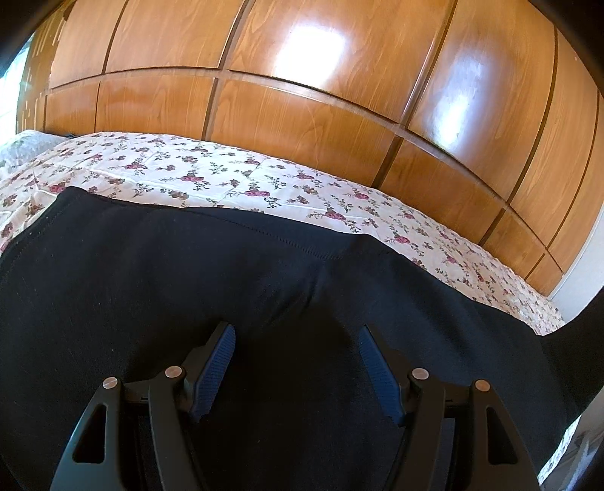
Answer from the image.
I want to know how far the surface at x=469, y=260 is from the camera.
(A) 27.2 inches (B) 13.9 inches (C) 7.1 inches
B
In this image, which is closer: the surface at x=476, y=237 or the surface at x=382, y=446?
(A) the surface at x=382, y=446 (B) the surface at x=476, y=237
A
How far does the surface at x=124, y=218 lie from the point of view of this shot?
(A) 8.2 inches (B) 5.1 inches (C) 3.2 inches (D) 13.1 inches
B
